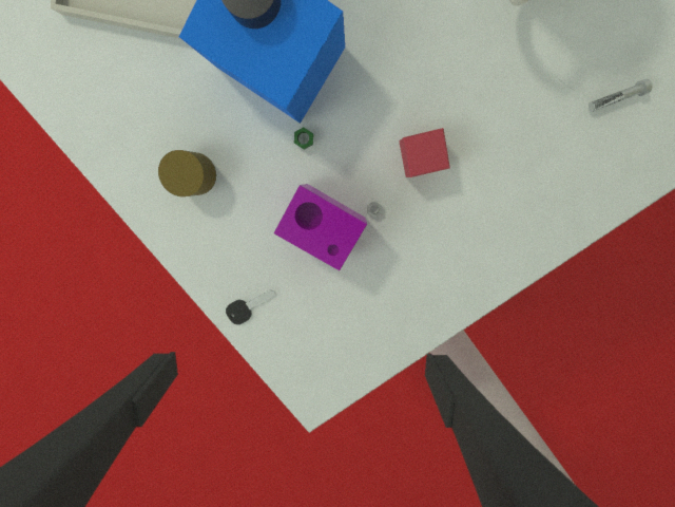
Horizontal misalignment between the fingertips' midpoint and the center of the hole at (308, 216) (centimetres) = 4
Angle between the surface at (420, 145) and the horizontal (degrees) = 0
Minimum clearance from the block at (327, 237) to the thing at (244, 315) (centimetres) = 6
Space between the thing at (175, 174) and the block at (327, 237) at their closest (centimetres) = 7
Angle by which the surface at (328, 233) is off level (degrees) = 0
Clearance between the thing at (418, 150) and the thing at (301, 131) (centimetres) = 8
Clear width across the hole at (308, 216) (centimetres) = 2
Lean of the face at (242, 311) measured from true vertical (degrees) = 90
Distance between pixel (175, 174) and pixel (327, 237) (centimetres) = 14
